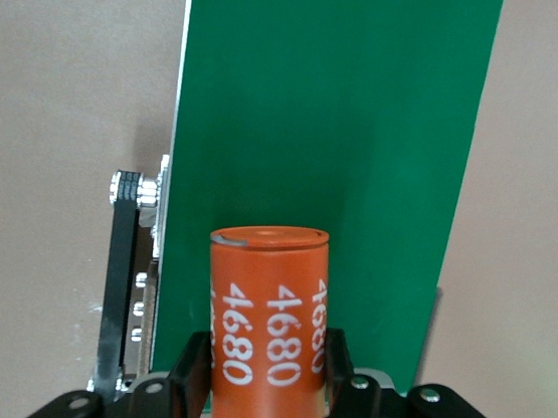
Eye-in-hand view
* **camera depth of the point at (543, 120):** 29.3 centimeters.
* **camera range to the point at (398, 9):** 17.7 centimeters.
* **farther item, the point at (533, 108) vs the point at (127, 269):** The point at (533, 108).
